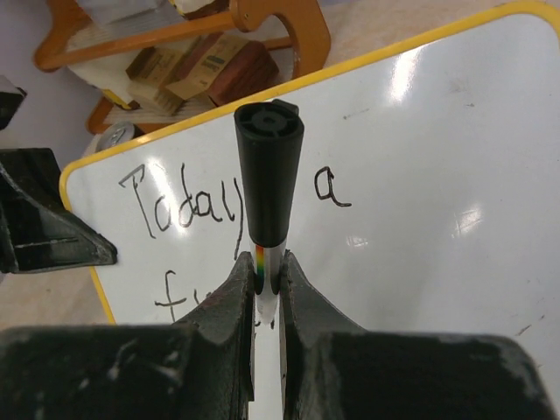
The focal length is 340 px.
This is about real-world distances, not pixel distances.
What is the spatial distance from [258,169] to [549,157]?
17.6cm

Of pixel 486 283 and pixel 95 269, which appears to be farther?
pixel 95 269

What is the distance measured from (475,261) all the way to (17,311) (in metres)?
0.662

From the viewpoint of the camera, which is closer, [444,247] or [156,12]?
[444,247]

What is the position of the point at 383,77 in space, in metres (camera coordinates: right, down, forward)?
(0.057, -0.075, 0.188)

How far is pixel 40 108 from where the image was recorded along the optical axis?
64.4cm

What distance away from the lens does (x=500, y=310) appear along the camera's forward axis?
0.198 m

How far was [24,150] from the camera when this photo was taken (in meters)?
0.283

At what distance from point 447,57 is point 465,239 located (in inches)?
3.91

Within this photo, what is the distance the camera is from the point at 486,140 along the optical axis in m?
0.179

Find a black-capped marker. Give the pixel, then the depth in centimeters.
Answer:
(267, 175), 7.2 centimeters

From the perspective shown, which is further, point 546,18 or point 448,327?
point 448,327

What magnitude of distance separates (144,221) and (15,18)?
594 millimetres

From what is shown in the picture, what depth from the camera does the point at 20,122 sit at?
0.623m

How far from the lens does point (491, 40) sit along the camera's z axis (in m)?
0.168

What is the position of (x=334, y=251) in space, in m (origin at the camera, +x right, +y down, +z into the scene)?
(0.035, 0.025, 0.221)

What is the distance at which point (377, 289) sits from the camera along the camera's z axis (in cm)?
21.8

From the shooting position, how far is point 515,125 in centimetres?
17.3
